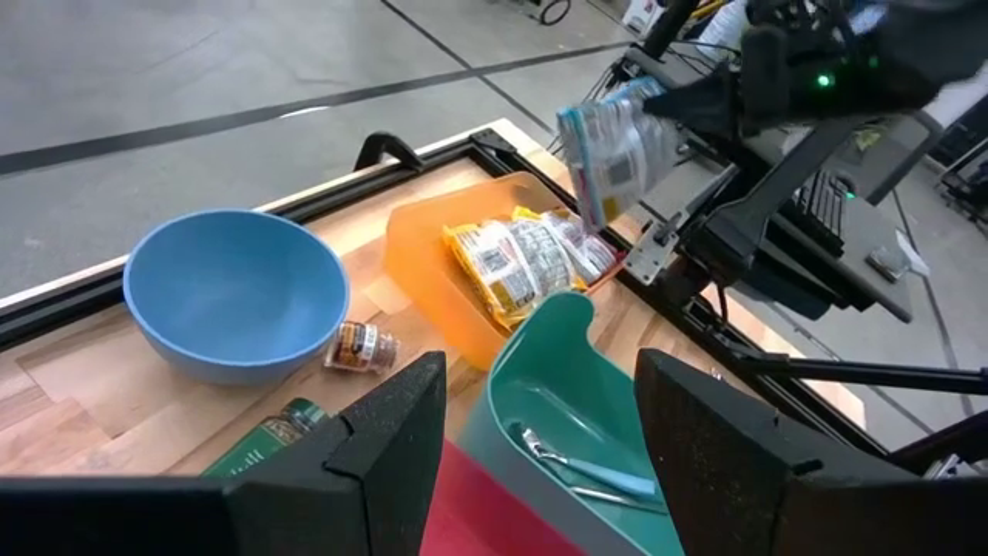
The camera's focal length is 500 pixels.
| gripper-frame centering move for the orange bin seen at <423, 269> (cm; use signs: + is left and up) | 9, -10 |
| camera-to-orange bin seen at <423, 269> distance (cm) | 50 |
